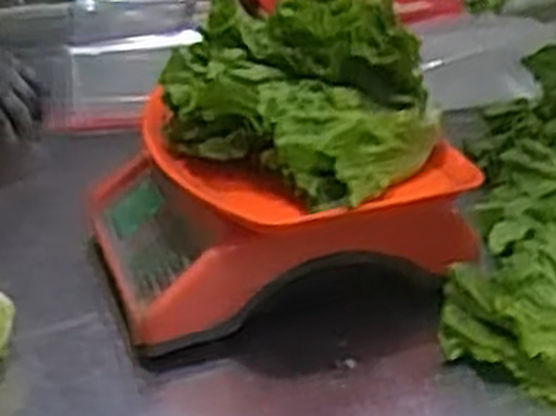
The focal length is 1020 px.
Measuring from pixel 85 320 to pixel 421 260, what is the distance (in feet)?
0.962

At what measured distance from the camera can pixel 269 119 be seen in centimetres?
79.2

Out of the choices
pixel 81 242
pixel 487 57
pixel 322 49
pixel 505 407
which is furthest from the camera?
pixel 487 57

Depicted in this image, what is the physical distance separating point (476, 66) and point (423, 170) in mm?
619

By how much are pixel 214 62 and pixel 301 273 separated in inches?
7.45

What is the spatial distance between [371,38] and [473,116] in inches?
16.40

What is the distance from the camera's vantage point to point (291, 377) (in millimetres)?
802

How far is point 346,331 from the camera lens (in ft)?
2.675

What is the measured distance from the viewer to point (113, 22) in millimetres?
1523

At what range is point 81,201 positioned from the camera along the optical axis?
3.268 ft

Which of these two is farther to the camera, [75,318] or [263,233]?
[75,318]

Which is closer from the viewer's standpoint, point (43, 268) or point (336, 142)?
point (336, 142)

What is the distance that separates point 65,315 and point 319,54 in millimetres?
321

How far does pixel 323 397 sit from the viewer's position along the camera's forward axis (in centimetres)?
78.4

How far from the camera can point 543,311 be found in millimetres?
767

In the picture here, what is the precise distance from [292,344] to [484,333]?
0.495 ft

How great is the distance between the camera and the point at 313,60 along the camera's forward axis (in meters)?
0.836

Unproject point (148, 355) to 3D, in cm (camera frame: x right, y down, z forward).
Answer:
(-10.1, 11.5, 80.1)

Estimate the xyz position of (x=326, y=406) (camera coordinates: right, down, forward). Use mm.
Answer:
(37, 151, 773)

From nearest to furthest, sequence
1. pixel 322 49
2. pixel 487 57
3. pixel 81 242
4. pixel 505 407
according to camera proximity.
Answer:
1. pixel 505 407
2. pixel 322 49
3. pixel 81 242
4. pixel 487 57

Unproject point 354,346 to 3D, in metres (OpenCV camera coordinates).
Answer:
(0.061, 0.111, 0.815)

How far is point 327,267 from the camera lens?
32.13 inches

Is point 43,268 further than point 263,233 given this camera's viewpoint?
Yes
